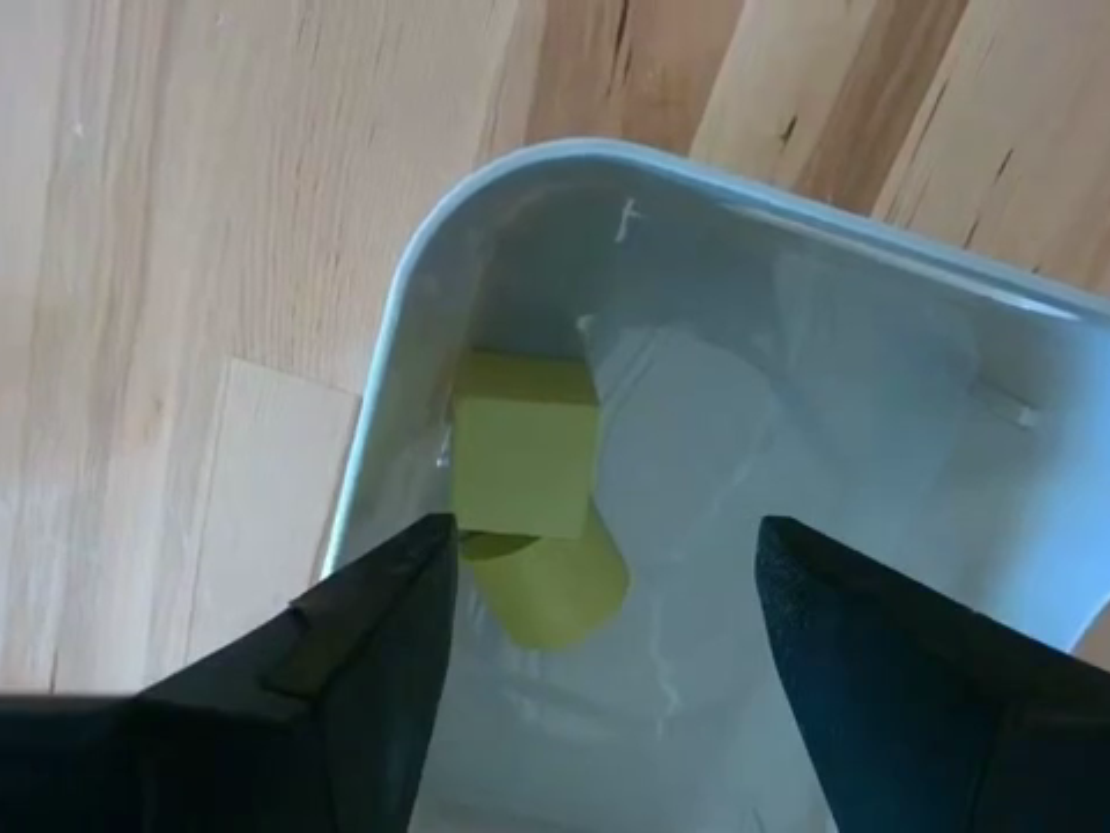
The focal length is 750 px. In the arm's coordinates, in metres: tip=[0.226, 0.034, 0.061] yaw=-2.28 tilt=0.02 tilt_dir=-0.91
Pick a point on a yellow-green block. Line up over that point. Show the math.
Yellow-green block: pixel (526, 403)
Going straight down, the gripper lands at: (604, 451)
Error right in the image ≈ -0.016 m
Error up in the image ≈ 0.010 m
Image right, in the arm's axes = (cos(yaw), sin(yaw)) = (cos(-2.28), sin(-2.28)) = (-0.651, -0.759)
Image up, in the arm's axes = (-sin(yaw), cos(yaw)) = (0.759, -0.651)
Move = error right × image right + error up × image up = -0.016 × (-0.651, -0.759) + 0.010 × (0.759, -0.651) = (0.018, 0.006) m
Target = tip + move = (0.226, 0.034) + (0.018, 0.006) = (0.244, 0.040) m
Distance to move = √(0.018² + 0.006²) = 0.019 m
Already lined up (within 0.02 m)? 0.019 < 0.02, so yes
